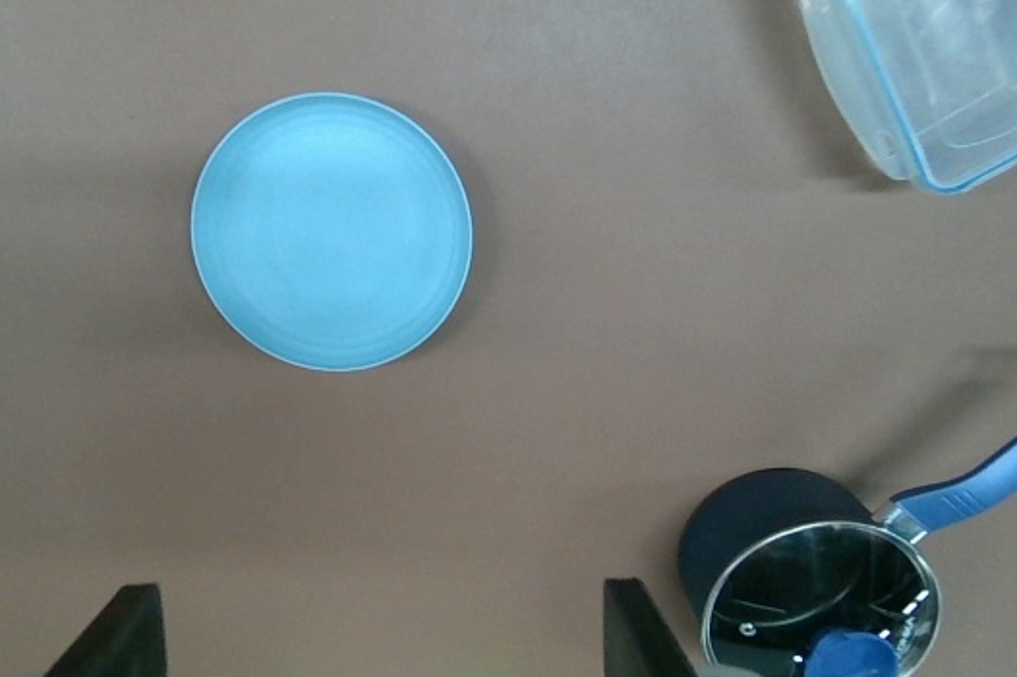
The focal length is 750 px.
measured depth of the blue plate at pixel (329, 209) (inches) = 21
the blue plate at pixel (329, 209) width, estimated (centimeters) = 20
